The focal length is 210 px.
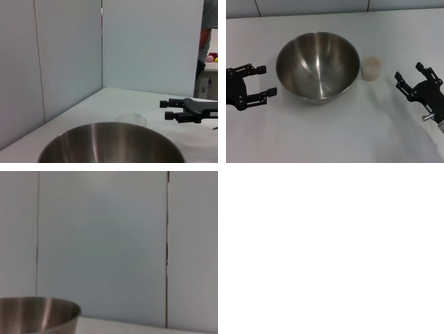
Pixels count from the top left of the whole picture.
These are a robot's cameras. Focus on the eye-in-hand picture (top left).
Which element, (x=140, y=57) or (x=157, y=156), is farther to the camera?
(x=140, y=57)

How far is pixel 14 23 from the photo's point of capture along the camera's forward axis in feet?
1.615

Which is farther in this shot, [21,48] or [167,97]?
[167,97]

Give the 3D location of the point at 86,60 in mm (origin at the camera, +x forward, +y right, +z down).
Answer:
(813, -78, -86)

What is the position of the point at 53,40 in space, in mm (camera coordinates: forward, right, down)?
(622, -158, -125)

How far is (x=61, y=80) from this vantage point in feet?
2.218

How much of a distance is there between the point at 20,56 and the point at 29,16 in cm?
10.6

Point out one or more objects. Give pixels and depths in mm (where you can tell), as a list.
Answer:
- bowl (109, 142): 408 mm
- cup (131, 119)

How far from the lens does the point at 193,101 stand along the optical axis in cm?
48.4

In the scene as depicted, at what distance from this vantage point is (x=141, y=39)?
2.793ft

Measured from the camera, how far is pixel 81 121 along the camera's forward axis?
2.053 ft

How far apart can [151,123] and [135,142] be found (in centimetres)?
23.1

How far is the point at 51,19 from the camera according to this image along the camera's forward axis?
603 millimetres

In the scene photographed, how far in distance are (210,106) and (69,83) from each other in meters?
0.447

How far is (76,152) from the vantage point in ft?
1.260

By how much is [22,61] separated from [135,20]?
1.627 ft

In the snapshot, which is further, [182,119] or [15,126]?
[15,126]

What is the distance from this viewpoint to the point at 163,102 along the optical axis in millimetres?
524
